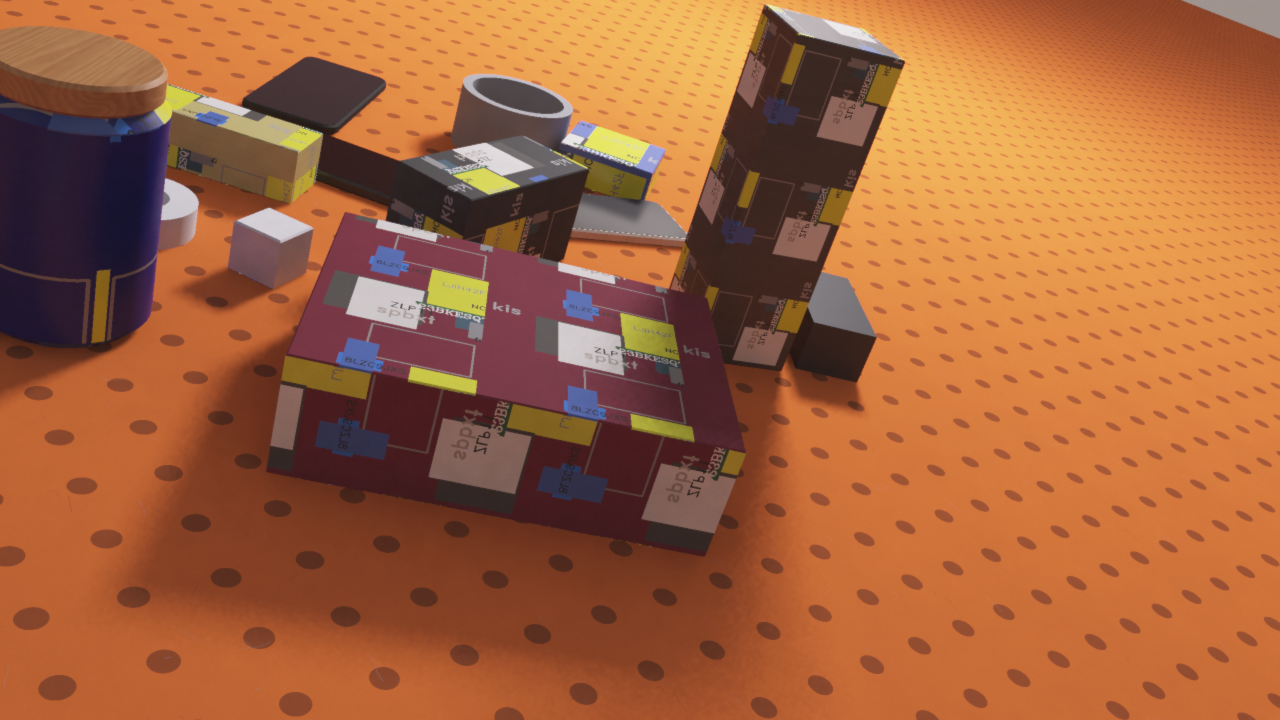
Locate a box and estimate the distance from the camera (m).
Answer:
[783, 178], 0.684 m

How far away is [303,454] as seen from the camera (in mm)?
518

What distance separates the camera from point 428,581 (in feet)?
1.610

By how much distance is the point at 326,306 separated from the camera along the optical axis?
0.536 meters

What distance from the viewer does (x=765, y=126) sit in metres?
0.666

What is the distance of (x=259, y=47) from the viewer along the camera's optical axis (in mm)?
1014

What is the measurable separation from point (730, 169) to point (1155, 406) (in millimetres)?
416

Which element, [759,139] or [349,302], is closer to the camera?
[349,302]

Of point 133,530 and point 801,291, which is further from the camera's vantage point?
point 801,291

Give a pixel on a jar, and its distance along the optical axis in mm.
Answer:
[79,184], 514 mm

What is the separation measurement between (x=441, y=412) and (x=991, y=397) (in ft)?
1.491

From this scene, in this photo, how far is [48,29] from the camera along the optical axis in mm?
541

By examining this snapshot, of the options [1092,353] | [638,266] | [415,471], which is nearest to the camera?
[415,471]

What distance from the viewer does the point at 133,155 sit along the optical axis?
1.718ft

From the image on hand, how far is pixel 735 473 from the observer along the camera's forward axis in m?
0.537

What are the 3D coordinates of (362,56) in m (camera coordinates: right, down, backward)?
(-0.256, -0.280, -1.074)

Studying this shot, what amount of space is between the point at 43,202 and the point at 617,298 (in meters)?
0.280

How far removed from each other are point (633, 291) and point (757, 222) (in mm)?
99

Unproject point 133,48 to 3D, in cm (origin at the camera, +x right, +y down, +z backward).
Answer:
(-23.9, -14.7, -55.1)
